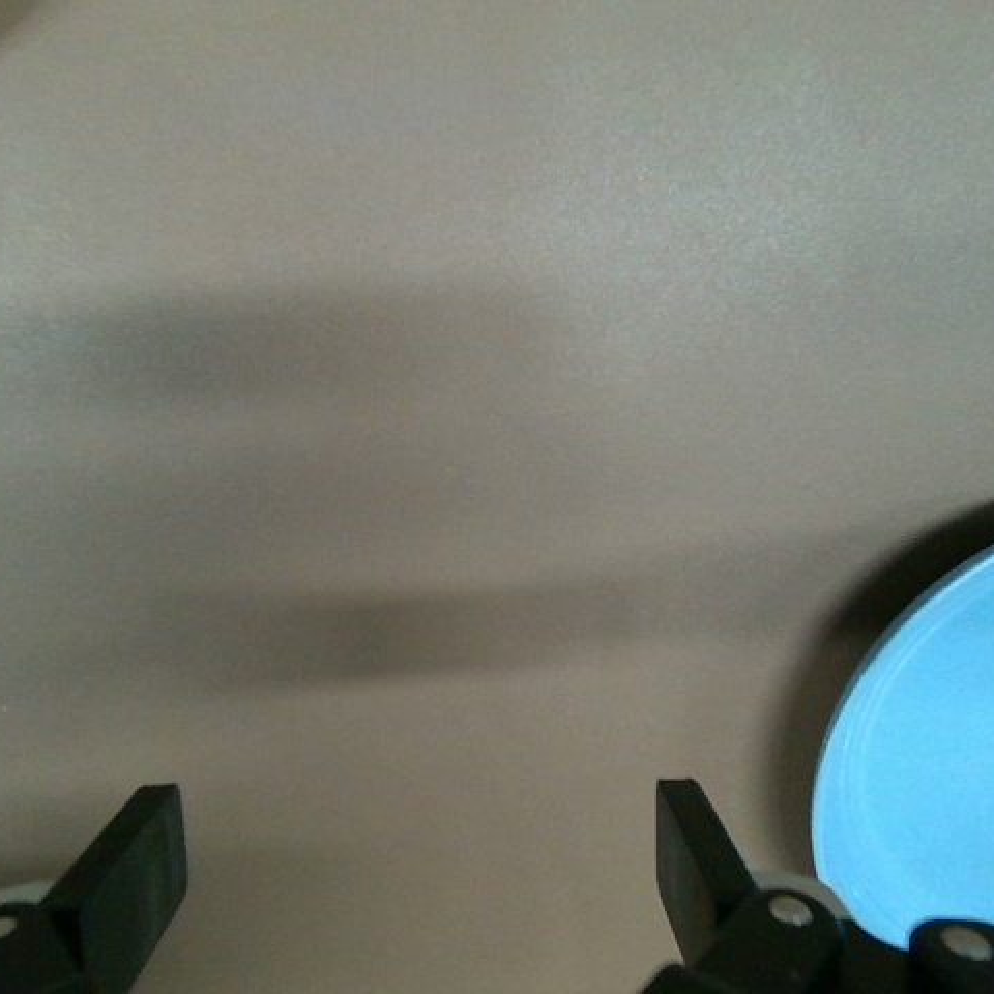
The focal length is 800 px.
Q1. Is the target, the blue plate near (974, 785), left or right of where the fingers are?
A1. Right

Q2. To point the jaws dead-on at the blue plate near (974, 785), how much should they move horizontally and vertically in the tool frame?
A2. 18.2 cm to the right; 5.0 cm down

